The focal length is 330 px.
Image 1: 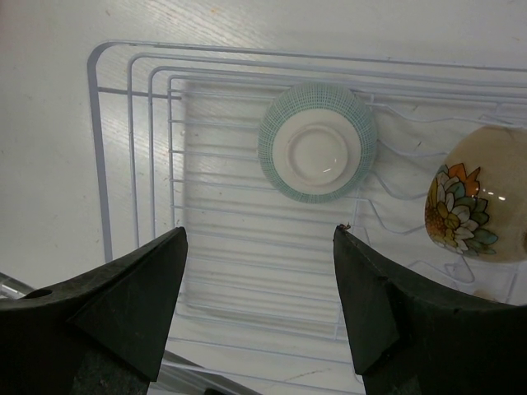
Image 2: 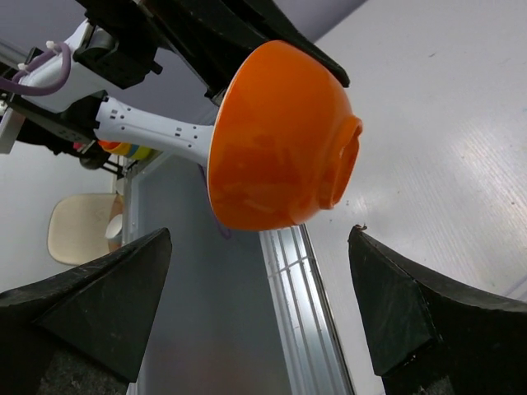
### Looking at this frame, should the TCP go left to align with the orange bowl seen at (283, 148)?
No

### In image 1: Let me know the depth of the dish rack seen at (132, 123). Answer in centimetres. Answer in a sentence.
Relative to the camera, the dish rack seen at (132, 123) sits at a depth of 34.4 centimeters.

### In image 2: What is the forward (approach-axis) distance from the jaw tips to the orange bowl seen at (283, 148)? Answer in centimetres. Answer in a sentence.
Along where the gripper points, the separation between its tips and the orange bowl seen at (283, 148) is 3.5 centimeters.

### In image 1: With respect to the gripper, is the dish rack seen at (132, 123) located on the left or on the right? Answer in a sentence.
To bring the tool in line with the dish rack seen at (132, 123), nudge it left.

